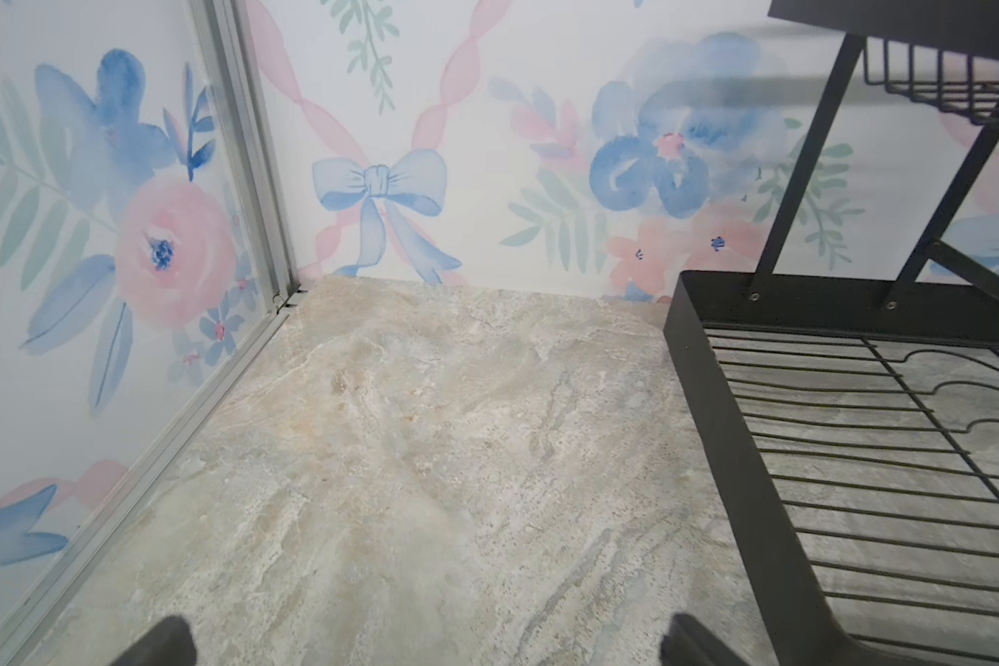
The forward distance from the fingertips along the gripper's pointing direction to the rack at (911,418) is 22.2 centimeters.
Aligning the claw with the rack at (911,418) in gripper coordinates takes 33.9 centimeters right and 10.0 centimeters down.
